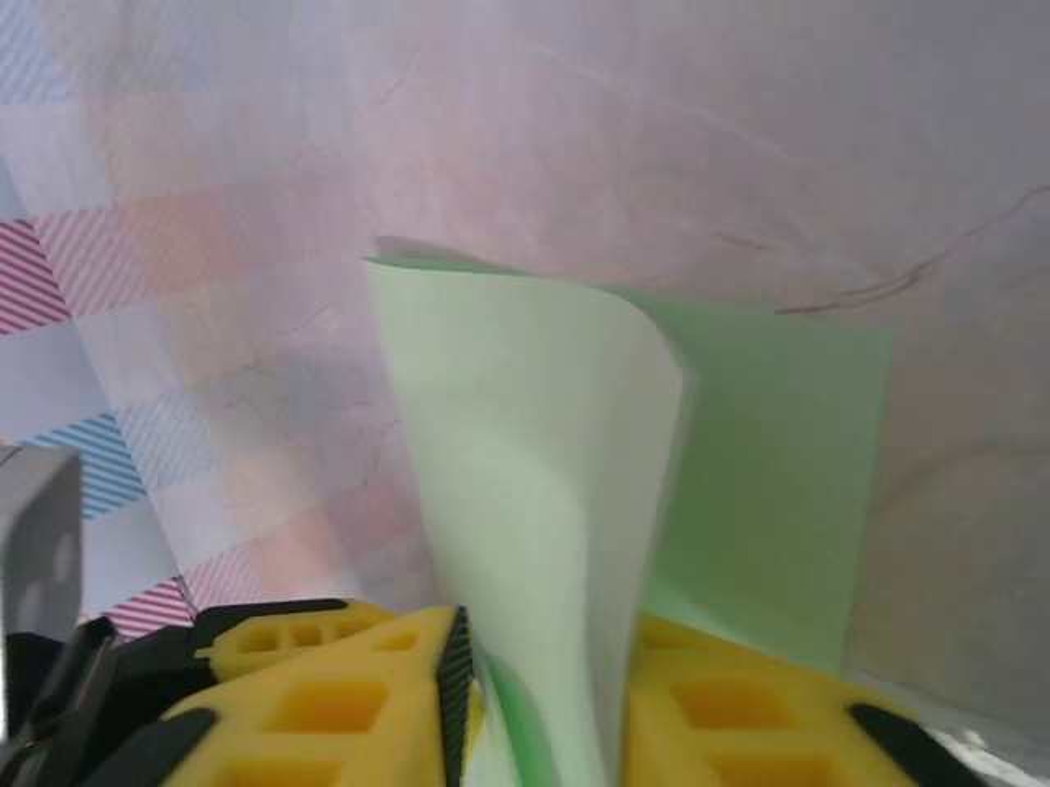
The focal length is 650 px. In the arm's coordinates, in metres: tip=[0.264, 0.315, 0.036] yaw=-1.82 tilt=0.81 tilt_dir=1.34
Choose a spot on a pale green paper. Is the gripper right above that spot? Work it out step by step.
Pale green paper: pixel (545, 397)
Going straight down, the gripper lands at: (623, 565)
Error right in the image ≈ -0.020 m
Error up in the image ≈ 0.024 m
Image right, in the arm's axes = (cos(yaw), sin(yaw)) = (cos(-1.82), sin(-1.82)) = (-0.247, -0.969)
Image up, in the arm's axes = (-sin(yaw), cos(yaw)) = (0.969, -0.247)
Move = error right × image right + error up × image up = -0.020 × (-0.247, -0.969) + 0.024 × (0.969, -0.247) = (0.028, 0.013) m
Goal = tip + move = (0.264, 0.315) + (0.028, 0.013) = (0.292, 0.328) m
Distance to move = √(0.028² + 0.013²) = 0.031 m
Lined up (within 0.02 m)? 0.031 ≥ 0.02, so no
